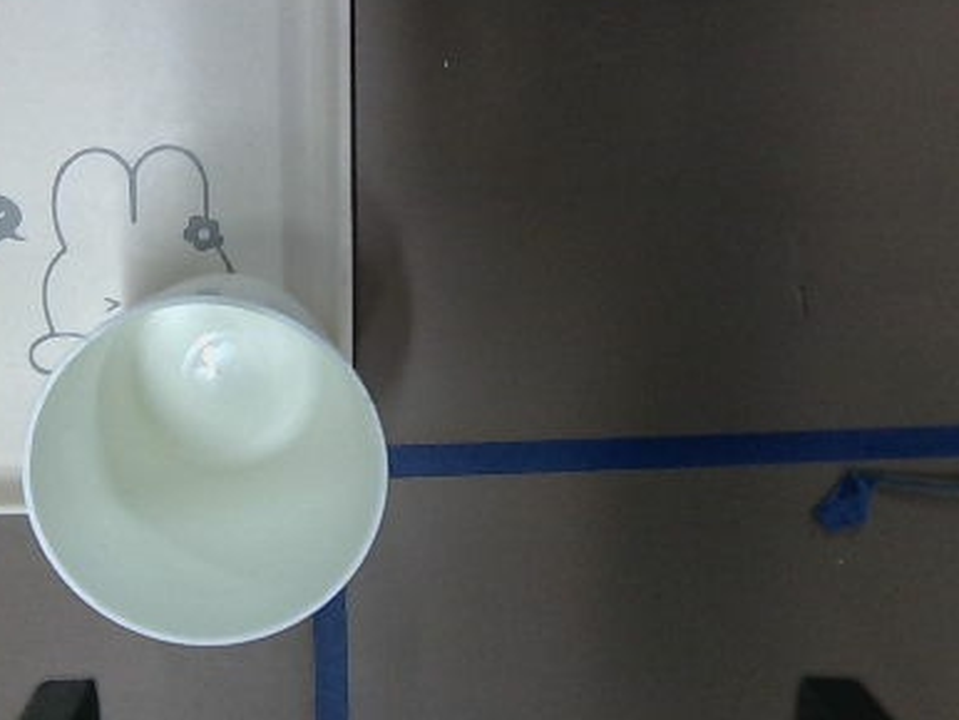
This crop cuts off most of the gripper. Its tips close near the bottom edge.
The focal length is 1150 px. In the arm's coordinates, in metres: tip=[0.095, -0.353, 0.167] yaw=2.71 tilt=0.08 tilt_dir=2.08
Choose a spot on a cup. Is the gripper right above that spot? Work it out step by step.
Cup: at (204, 472)
Going straight down, the gripper lands at: (375, 393)
Offset right in the image ≈ -0.048 m
Offset up in the image ≈ -0.019 m
Image right, in the arm's axes = (cos(yaw), sin(yaw)) = (cos(2.71), sin(2.71)) = (-0.908, 0.418)
Image up, in the arm's axes = (-sin(yaw), cos(yaw)) = (-0.418, -0.908)
Move = offset right × image right + offset up × image up = -0.048 × (-0.908, 0.418) + (-0.019) × (-0.418, -0.908) = (0.052, -0.003) m
Goal = tip + move = (0.095, -0.353) + (0.052, -0.003) = (0.147, -0.356) m
Length of the move = √(0.052² + (-0.003)²) = 0.052 m
Lined up (within 0.02 m)? 0.052 ≥ 0.02, so no
